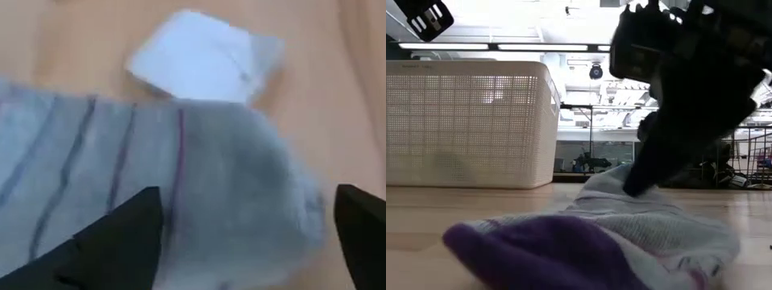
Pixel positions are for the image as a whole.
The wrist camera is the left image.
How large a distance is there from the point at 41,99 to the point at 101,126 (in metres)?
0.028

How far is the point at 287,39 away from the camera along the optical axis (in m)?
0.136

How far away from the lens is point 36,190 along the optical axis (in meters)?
0.132

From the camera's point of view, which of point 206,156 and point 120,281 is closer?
point 120,281

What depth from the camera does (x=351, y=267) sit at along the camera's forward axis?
9.4 centimetres

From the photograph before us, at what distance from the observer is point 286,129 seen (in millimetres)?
127

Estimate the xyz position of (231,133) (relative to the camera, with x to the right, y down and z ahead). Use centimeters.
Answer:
(1.1, -0.3, 11.5)

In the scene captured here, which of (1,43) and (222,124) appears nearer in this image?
(222,124)

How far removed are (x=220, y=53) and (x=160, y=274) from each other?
0.244ft

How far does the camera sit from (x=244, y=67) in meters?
0.132

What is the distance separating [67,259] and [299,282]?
73 millimetres

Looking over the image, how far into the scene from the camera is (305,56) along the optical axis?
13.2 cm

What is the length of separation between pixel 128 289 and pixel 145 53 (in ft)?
0.294

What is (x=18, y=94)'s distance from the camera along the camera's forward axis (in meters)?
0.144

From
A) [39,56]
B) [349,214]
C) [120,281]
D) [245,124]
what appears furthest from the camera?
[39,56]

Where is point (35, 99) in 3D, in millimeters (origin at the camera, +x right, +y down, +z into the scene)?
(-56, -16, 142)

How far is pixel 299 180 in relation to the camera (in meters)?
0.111
